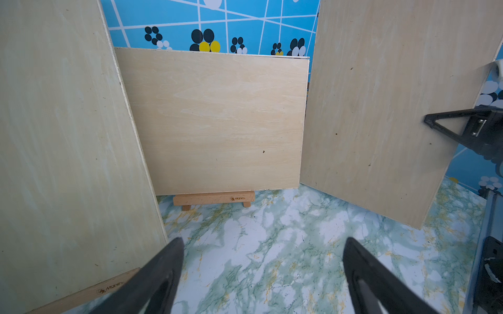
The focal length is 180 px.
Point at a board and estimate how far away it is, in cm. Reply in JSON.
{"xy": [219, 107], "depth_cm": 39.7}
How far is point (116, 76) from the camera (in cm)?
26.8
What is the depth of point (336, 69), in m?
0.40
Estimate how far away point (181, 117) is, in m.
0.40
